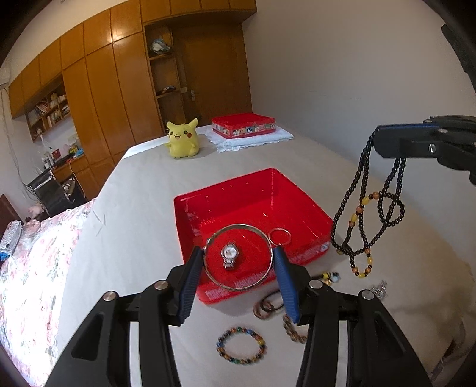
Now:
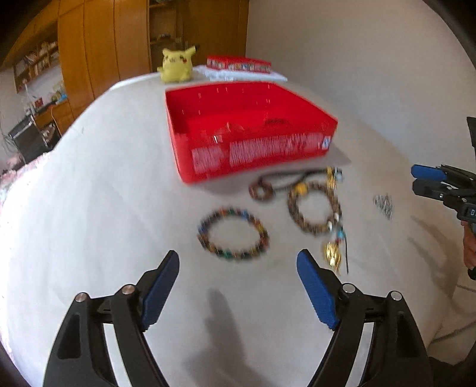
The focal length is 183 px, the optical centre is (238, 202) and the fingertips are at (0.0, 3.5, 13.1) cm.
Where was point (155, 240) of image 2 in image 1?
[187, 349]
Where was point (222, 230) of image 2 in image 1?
[233, 344]
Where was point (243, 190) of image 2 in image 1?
[249, 309]
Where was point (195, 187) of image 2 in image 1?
[211, 308]
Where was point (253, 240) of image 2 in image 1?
[255, 351]
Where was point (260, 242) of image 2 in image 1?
[260, 352]
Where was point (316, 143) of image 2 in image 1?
[314, 252]
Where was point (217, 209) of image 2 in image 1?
[229, 329]
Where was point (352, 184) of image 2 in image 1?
[347, 281]
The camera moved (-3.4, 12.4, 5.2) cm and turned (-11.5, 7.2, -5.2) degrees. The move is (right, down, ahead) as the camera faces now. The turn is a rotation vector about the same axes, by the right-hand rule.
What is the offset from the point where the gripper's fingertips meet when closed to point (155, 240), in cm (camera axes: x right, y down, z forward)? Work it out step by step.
In image 1: (187, 349)
Lens distortion: too large to triangulate
Estimated depth ~ 16.7 cm
Right of the camera ~ -8.3 cm
Down from the camera ~ 3.8 cm
From the fingertips = (right, down, depth) - fingertips = (-8.3, 3.8, 16.7) - (0.0, 3.5, 13.1) = (-8.3, 0.3, 3.6) cm
Between the fingers? no
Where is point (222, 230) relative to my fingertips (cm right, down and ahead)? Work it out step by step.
In image 1: (233, 344)
Lens distortion: too large to triangulate
Estimated depth ~ 18.1 cm
Right of the camera = (x - centre x) * depth / focal length = (222 - 238) * 18.1 / 183 = -1.6 cm
Down from the camera = (y - centre y) * depth / focal length = (230 - 202) * 18.1 / 183 = 2.8 cm
From the fingertips = (right, down, depth) - fingertips = (-1.6, 2.8, 18.1) - (0.0, 3.5, 13.1) = (-1.6, -0.7, 5.0) cm
Between the fingers? no
